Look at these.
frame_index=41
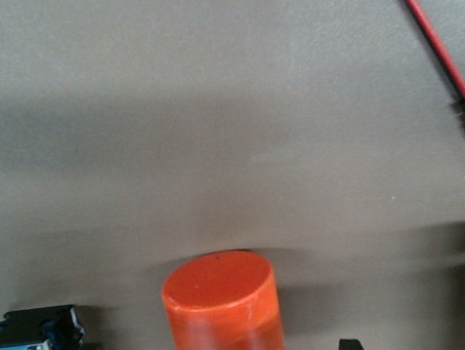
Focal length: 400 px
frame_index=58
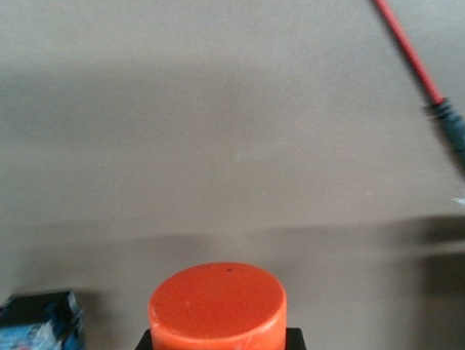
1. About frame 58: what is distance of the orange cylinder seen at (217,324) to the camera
4.8 inches
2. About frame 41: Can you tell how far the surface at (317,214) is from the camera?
6.9 inches
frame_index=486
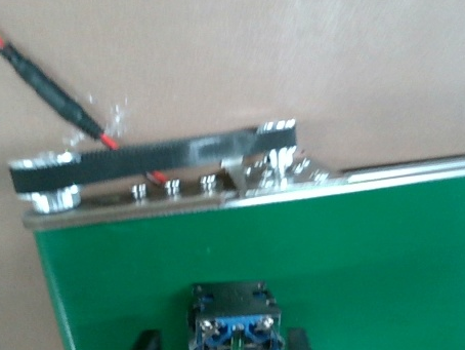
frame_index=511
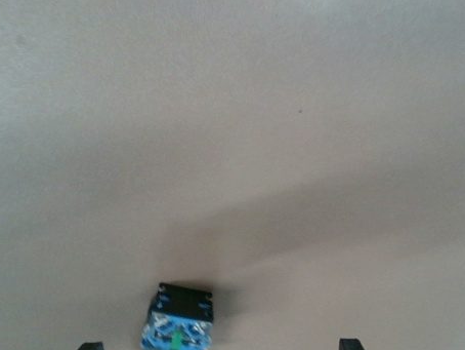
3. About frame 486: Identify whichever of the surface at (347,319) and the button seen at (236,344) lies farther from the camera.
the surface at (347,319)
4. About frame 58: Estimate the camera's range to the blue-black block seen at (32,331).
7.2 inches
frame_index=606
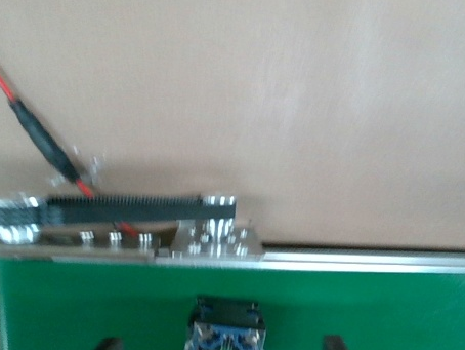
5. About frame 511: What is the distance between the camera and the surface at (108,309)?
9.2 inches
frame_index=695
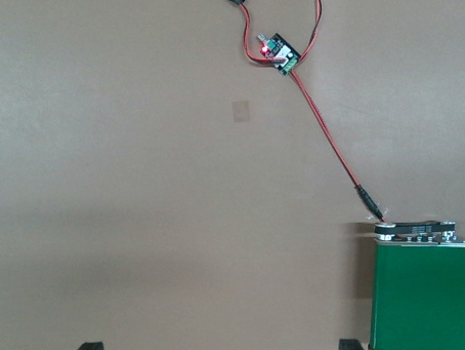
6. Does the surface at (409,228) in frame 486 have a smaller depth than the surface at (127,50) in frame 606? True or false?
true
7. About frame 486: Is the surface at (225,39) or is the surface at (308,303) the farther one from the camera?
the surface at (225,39)
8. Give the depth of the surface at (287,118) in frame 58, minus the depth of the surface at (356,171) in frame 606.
-3.5 inches
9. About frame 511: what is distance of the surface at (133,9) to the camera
7.3 inches
